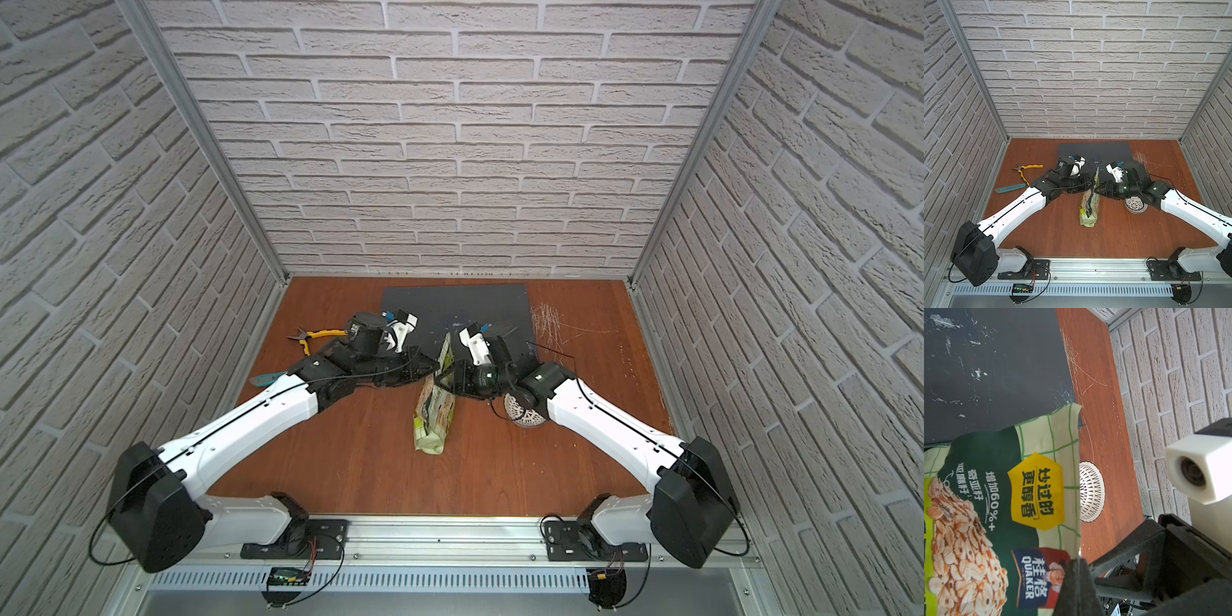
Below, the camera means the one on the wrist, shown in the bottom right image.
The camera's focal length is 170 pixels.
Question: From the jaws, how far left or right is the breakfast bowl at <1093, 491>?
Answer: 1.3 in to the right.

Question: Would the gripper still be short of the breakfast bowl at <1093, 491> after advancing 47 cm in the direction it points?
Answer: No.

